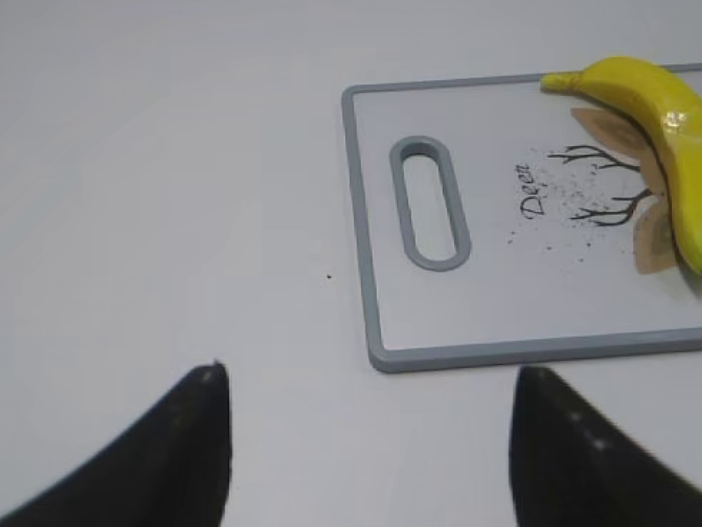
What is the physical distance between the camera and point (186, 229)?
43.4 centimetres

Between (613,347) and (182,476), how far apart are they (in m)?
0.33

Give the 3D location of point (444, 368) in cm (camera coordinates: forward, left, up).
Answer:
(37.7, -5.0, -5.6)

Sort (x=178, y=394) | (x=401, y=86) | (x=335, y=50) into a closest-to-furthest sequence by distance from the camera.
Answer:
(x=178, y=394) < (x=401, y=86) < (x=335, y=50)

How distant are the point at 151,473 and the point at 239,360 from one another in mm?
300

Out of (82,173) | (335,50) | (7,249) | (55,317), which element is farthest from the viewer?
(335,50)

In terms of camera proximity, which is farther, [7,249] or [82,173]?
[82,173]

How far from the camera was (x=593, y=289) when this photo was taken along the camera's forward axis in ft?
1.30

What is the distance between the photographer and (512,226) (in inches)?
16.69

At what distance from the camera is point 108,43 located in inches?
21.44

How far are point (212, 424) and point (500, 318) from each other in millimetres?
298

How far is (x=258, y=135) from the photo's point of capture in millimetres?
483

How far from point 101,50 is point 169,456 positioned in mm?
517

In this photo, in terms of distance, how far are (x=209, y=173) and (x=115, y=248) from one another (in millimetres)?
78

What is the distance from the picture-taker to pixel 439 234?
0.42 m

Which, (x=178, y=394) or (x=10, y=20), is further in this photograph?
(x=10, y=20)

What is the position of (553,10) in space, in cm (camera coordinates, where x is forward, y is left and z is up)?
(56.1, -16.4, 20.4)

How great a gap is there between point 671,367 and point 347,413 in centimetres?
17.3

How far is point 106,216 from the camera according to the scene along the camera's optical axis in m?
0.44

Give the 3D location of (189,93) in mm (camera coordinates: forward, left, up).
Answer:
(509, 117, 124)

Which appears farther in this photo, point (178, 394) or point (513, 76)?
point (513, 76)

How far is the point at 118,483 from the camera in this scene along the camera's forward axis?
82mm

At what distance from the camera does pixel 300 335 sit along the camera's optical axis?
389mm
